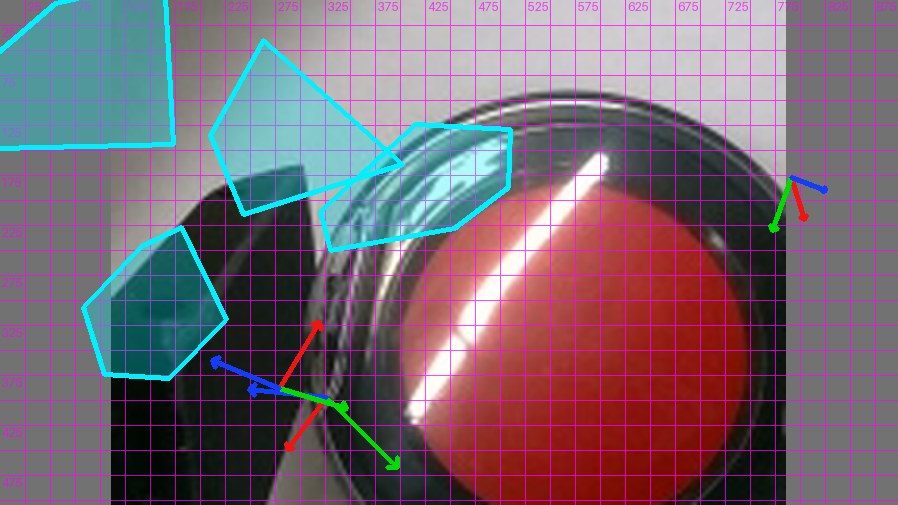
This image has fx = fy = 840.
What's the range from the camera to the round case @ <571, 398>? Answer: The distance from the camera to the round case @ <571, 398> is 8.7 cm.
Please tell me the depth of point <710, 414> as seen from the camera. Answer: The camera sees point <710, 414> at a depth of 8.5 cm.
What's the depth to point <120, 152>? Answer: Point <120, 152> has a depth from the camera of 12.1 cm.
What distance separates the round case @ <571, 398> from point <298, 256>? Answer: Measured point to point, the round case @ <571, 398> and point <298, 256> are 3.4 cm apart.
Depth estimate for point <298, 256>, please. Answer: The distance from the camera to point <298, 256> is 9.5 cm.
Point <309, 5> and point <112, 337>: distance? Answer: In the real scene, point <309, 5> and point <112, 337> are separated by 6.8 cm, point to point.
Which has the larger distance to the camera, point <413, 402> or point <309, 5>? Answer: Between point <413, 402> and point <309, 5>, the greater distance from the camera belongs to point <309, 5>.
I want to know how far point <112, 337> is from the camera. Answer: From where the picture was taken, point <112, 337> is about 7.5 cm away.
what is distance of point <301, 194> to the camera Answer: In this image, the depth of point <301, 194> is roughly 9.8 cm.
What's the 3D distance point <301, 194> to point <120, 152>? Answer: distance from point <301, 194> to point <120, 152> is roughly 3.8 cm
